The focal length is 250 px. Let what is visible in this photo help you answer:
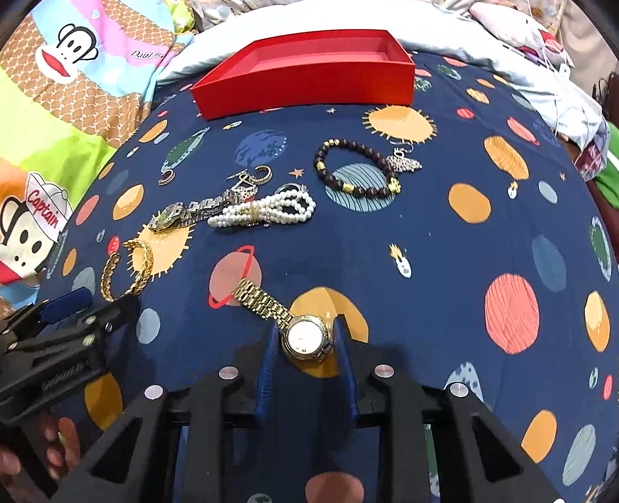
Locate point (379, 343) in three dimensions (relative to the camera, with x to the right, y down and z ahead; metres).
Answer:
(0.036, 0.046, 0.117)

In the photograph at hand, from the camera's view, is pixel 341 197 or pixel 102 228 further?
pixel 102 228

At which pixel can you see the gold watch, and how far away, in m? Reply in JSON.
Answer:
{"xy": [305, 340], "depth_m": 0.117}

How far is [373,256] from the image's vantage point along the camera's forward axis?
142 mm

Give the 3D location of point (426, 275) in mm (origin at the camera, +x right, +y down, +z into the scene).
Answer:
(66, 13, 131)

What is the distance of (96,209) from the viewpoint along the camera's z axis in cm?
22.7

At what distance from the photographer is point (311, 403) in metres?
0.11

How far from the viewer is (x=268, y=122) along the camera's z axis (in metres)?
0.23

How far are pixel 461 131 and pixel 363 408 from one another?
9.69 inches

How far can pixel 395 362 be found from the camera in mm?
111

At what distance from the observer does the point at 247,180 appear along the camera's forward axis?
0.628ft

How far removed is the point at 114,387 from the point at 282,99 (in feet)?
1.00

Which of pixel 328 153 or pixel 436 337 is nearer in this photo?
pixel 436 337

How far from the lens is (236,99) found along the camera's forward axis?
23.3 centimetres

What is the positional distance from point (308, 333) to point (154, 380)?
0.11 metres

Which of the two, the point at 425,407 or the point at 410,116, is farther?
the point at 410,116

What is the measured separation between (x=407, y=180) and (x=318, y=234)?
78 millimetres

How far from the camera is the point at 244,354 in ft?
0.29
